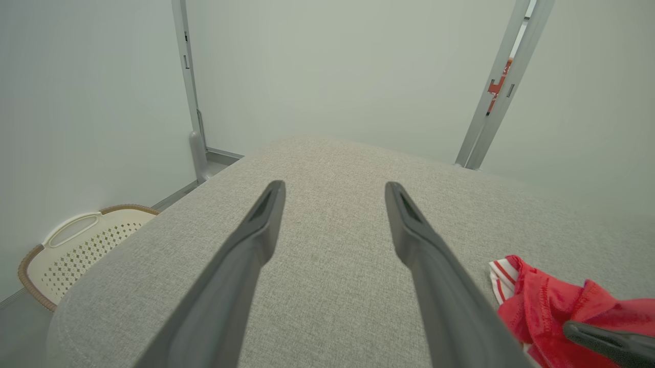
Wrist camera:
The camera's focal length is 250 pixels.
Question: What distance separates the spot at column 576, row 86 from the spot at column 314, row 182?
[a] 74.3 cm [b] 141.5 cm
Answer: a

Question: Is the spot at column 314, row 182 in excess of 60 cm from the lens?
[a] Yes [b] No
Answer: b

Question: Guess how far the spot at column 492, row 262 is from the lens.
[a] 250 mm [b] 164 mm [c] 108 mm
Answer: a

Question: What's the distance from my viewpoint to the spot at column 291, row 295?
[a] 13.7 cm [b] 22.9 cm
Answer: b

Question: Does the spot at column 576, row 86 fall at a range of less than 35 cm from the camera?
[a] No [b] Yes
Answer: a

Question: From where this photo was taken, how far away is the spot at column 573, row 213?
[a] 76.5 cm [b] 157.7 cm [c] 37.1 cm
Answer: c

